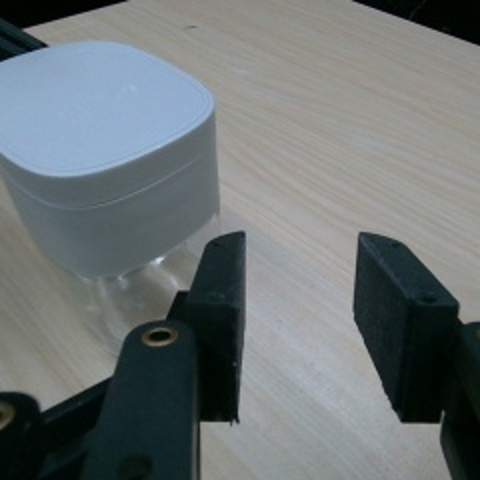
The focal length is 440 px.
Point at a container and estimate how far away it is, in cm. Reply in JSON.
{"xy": [101, 159], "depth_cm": 12.9}
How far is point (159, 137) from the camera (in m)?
0.14
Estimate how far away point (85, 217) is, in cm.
13.7
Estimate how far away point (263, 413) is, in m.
0.20
